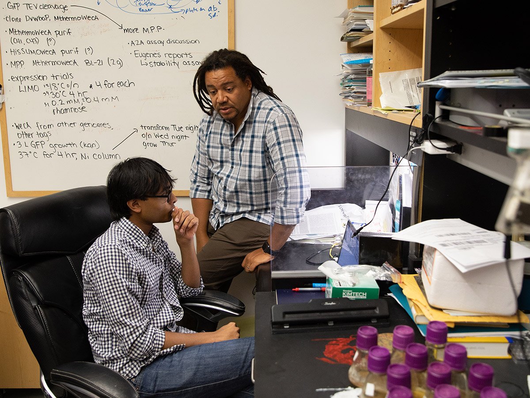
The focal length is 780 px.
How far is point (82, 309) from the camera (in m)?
2.735
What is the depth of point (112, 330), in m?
2.621
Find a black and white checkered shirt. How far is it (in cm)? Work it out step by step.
Pixel: (131, 296)
Edge pixels: (130, 377), (133, 224)
Span in the image = sqrt((133 - 130)^2 + (377 - 224)^2) = 153 px
Real span: about 52.2 cm
Distance from the camera = focal length * real span / span in the image = 780 * 52.2 / 153 = 266.1 cm
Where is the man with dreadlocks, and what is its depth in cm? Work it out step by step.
Pixel: (243, 170)
Edge pixels: (228, 288), (240, 53)
Span in the image = sqrt((240 - 228)^2 + (288 - 53)^2) = 235 px
Real span: about 105.5 cm
Distance from the camera = focal length * real span / span in the image = 780 * 105.5 / 235 = 350.2 cm
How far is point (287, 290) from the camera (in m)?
2.591
